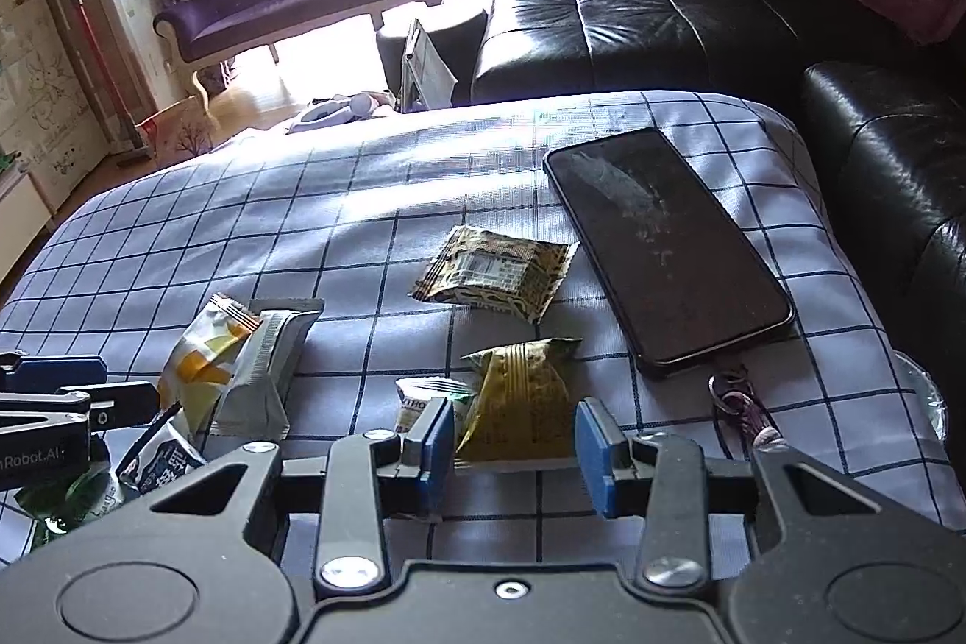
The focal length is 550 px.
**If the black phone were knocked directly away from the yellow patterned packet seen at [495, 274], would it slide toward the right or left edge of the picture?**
right

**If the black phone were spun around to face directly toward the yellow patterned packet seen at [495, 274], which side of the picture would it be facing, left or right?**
left

